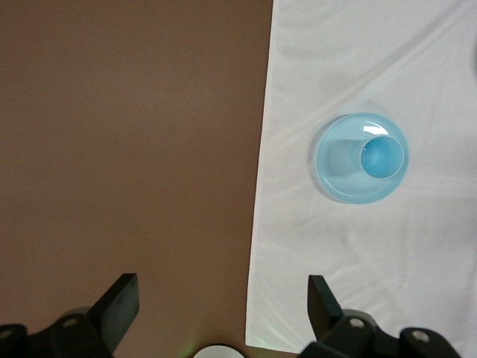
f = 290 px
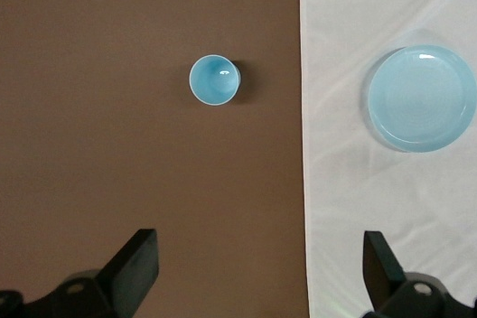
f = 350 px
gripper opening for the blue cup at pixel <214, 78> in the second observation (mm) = 89
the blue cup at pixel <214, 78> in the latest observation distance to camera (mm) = 605
